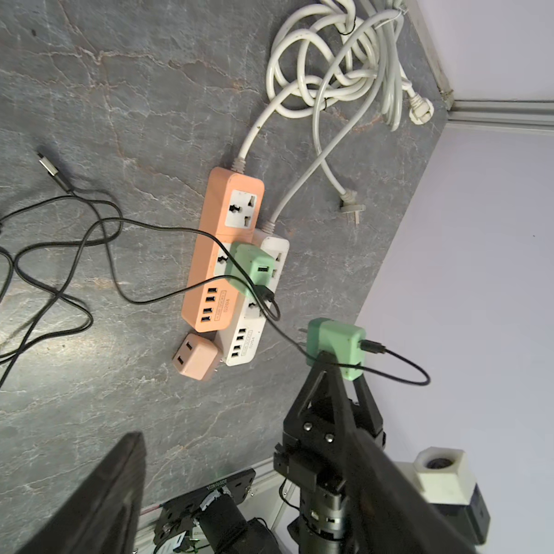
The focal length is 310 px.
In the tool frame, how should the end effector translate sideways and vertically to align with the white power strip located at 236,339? Left by 0.002 meters; down by 0.149 meters.
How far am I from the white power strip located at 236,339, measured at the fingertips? Roughly 0.282 meters.
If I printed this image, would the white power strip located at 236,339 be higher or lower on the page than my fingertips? Higher.
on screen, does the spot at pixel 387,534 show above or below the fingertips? Below.
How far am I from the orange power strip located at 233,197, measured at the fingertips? Roughly 0.235 meters.
